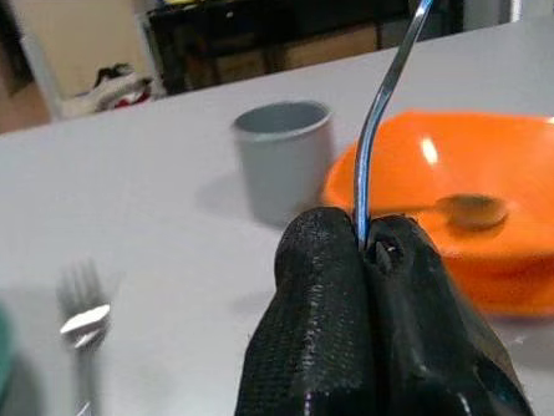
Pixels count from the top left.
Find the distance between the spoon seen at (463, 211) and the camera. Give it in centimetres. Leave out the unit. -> 31.7
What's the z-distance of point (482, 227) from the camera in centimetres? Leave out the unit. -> 31.2
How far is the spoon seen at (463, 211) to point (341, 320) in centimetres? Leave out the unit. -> 27.8
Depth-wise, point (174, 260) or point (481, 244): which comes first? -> point (481, 244)
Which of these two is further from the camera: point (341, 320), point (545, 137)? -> point (545, 137)
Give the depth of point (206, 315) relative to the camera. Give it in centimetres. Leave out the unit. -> 30.7
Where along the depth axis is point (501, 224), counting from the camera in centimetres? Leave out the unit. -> 31.7
